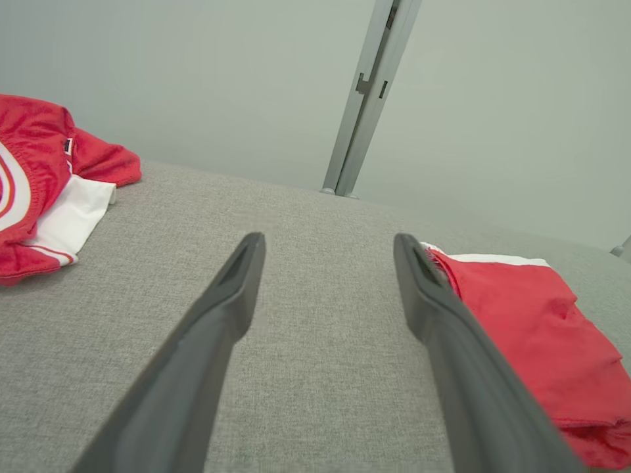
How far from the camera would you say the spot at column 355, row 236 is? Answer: 35.9 centimeters.
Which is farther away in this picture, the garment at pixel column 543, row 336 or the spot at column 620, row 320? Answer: The spot at column 620, row 320.
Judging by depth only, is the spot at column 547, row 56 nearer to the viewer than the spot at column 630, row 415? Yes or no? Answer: No.
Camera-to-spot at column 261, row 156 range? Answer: 69.6 centimeters.
